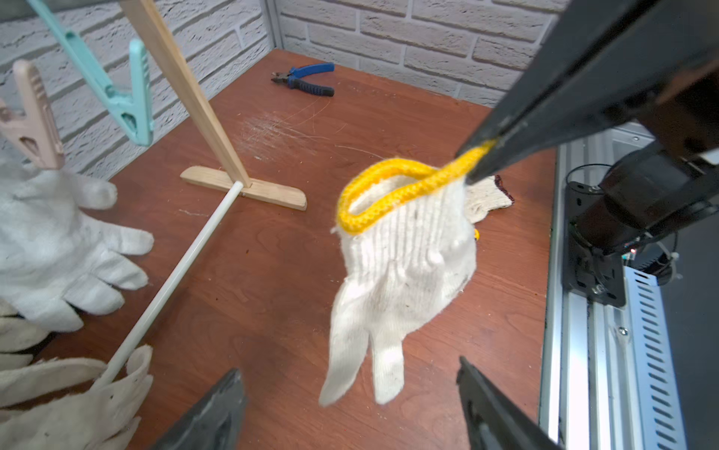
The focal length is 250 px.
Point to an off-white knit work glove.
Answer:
(404, 272)

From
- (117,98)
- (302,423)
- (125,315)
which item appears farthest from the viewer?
(125,315)

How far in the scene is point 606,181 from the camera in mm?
308

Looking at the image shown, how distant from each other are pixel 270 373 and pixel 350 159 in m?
0.337

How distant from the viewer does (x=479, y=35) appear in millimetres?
508

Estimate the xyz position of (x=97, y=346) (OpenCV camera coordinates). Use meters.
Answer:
(-0.308, 0.128, 0.302)

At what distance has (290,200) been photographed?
402mm

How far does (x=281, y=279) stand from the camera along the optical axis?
0.345 m

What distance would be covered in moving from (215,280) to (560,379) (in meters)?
0.445

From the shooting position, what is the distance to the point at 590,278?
34.8 cm

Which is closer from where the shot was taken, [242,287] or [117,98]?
[117,98]

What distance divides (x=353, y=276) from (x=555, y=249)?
40.0 cm

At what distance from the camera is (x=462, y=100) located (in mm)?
563

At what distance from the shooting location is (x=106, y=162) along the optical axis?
1.495 feet

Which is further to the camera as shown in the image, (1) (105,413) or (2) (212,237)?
(2) (212,237)

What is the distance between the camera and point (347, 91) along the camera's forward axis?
22.73 inches

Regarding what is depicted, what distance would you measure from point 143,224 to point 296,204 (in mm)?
236

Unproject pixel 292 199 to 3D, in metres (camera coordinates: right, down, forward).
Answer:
(-0.098, -0.049, 0.402)
